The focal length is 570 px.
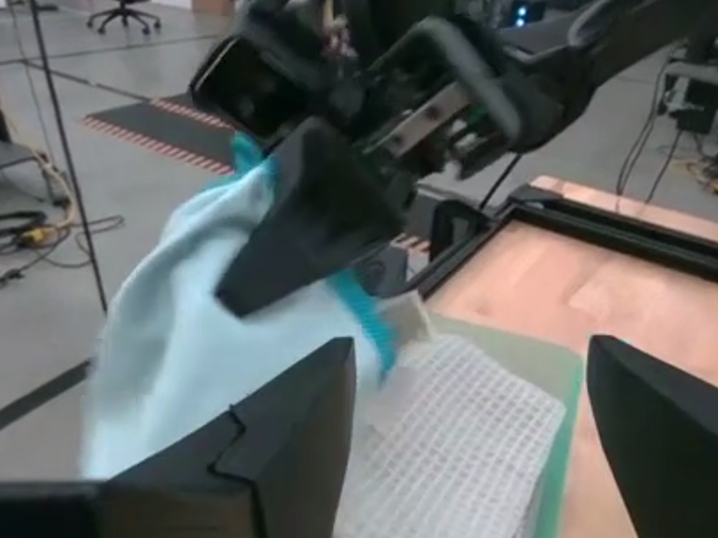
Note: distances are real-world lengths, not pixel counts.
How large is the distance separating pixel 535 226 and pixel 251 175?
1.857 feet

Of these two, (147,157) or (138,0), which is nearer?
(147,157)

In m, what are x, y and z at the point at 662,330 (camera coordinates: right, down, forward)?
(0.305, 0.062, 0.542)

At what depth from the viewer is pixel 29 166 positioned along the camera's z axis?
283.2 cm

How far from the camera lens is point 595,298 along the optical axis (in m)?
0.590

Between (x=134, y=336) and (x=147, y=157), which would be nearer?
(x=134, y=336)

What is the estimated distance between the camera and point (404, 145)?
0.222m

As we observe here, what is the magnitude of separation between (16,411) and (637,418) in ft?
5.958

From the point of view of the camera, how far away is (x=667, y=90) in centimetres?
106.8

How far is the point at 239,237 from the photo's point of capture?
223mm

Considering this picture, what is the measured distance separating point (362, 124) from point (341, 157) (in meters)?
0.026

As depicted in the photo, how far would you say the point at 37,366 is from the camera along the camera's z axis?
174.8 cm

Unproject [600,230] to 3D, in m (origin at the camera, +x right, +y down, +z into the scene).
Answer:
(0.305, -0.049, 0.691)

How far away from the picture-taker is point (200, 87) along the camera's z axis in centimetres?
26.0

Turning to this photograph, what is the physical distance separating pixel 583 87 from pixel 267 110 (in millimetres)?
196

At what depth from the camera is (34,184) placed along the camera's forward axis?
2.698m

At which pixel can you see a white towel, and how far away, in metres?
(445, 455), 0.295 metres

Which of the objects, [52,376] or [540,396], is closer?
[540,396]
